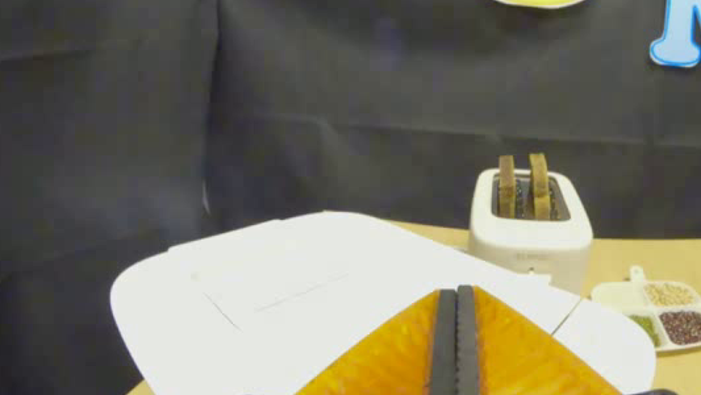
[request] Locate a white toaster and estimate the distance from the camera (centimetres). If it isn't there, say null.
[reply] (531, 225), 42 cm
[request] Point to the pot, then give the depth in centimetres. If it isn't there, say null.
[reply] null
